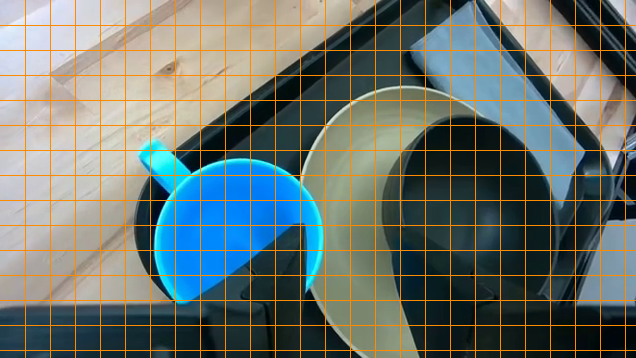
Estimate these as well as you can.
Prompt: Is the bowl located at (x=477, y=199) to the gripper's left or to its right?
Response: Right.

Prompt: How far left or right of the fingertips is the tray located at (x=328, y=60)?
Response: 0.3 cm to the left.

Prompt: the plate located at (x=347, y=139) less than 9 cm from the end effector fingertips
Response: No.

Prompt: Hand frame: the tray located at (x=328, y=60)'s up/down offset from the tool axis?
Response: 6.1 cm up.

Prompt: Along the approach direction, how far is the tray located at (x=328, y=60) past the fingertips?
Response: 24.4 cm.

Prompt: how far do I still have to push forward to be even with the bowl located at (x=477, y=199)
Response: 21.0 cm.

